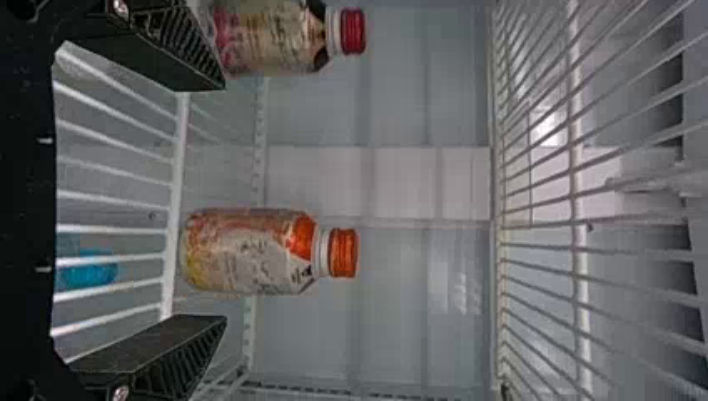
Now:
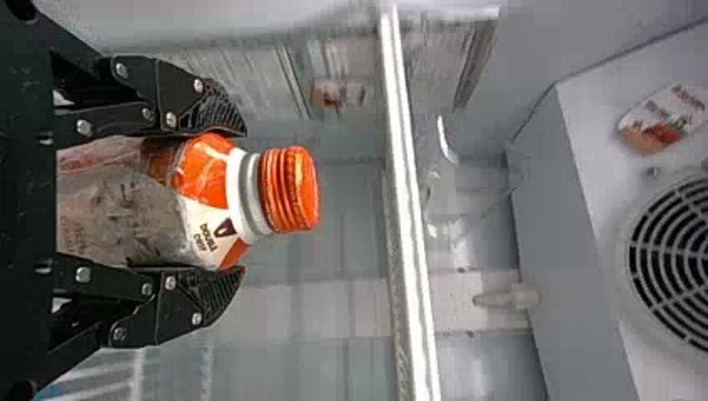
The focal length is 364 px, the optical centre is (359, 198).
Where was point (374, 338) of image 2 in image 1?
[467, 221]
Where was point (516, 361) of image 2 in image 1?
[655, 264]
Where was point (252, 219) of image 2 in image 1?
moved
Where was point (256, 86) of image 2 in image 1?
out of view
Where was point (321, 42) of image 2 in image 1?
out of view
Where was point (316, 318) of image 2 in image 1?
[392, 192]
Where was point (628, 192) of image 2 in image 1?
out of view
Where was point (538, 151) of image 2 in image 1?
out of view
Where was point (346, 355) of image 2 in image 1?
[429, 240]
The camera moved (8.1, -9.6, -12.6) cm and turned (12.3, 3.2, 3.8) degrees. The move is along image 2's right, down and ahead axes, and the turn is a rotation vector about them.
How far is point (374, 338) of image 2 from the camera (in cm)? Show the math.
Match in image 1: (467, 221)
Lens distortion: small
Without the rotation = (467, 221) rotated by (-12.3, -3.2, -3.8) degrees = (452, 294)
Parallax in x = 452 - 374 = 78 px
Pixels from centre = 452 - 359 = 93 px
Depth = (focal length × move right - pixels from centre × move ahead) / parallax = (364 × 8.1 - 93 × (-12.6)) / 78 = (2948.4 - (-1171.8)) / 78 = 4120.2 / 78 = 52.8 cm
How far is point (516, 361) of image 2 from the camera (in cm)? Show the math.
Match in image 1: (655, 264)
Lens distortion: small
Without the rotation = (655, 264) rotated by (-12.3, -3.2, -3.8) degrees = (644, 324)
Parallax in x = 644 - 516 = 128 px
Pixels from centre = 644 - 359 = 285 px
Depth = (focal length × move right - pixels from centre × move ahead) / parallax = (364 × 8.1 - 285 × (-12.6)) / 128 = (2948.4 - (-3591)) / 128 = 6539.4 / 128 = 51.1 cm
